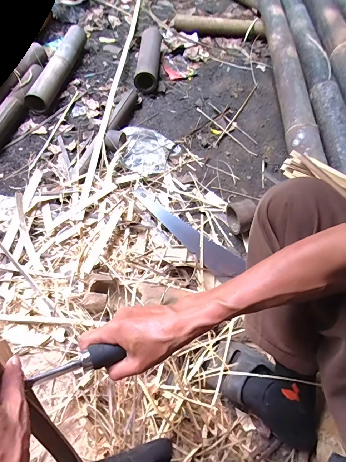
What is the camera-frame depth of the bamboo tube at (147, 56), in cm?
112.1
